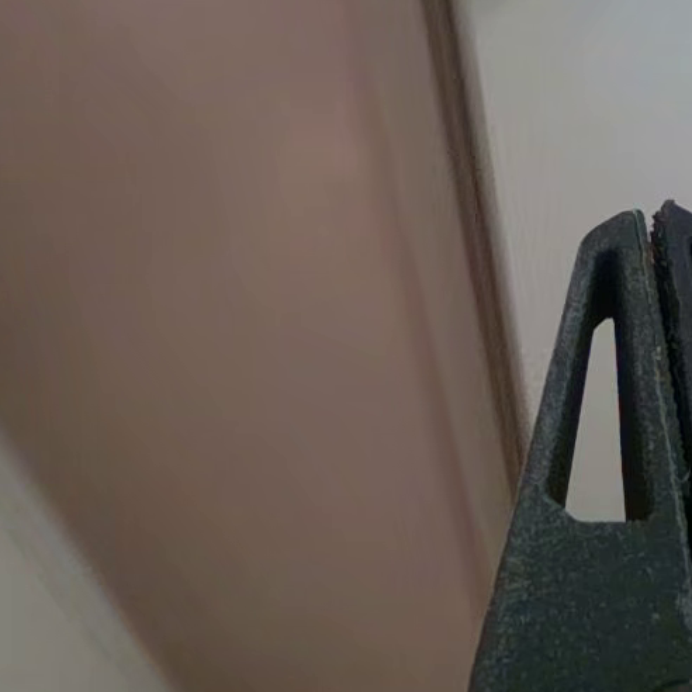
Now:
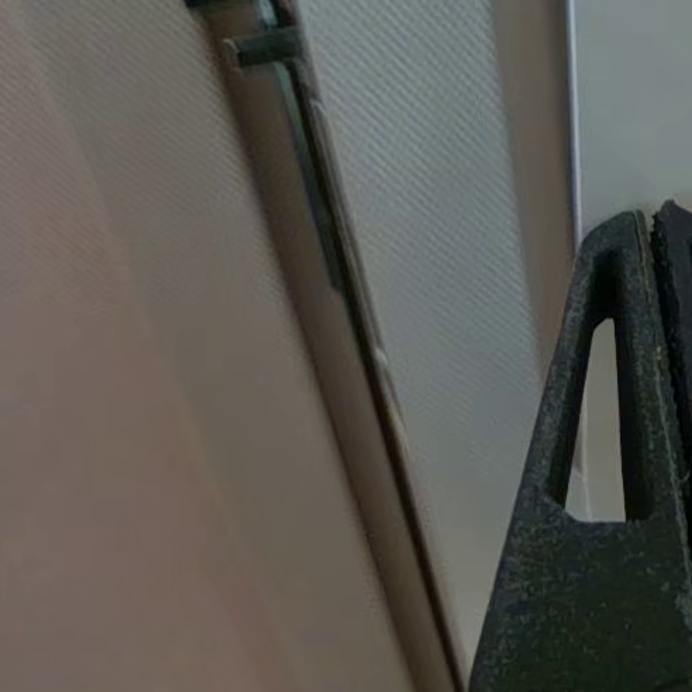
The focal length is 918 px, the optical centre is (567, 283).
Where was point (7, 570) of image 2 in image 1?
out of view
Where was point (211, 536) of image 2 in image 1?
out of view
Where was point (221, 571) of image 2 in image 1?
[333, 20]
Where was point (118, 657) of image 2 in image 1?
[267, 74]
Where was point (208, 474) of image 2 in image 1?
out of view
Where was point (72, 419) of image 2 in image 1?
out of view
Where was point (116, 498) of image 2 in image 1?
out of view
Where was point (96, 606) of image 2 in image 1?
[258, 29]
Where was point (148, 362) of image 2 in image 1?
out of view
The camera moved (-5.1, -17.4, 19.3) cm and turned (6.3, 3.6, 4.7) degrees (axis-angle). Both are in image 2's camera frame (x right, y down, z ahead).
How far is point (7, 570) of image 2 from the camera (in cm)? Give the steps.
Same point in image 1: out of view, so can't triangulate
Depth by eye ≈ 28.1 cm
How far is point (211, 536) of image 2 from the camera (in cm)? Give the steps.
Same point in image 1: out of view, so can't triangulate
Depth by eye ≈ 30.0 cm
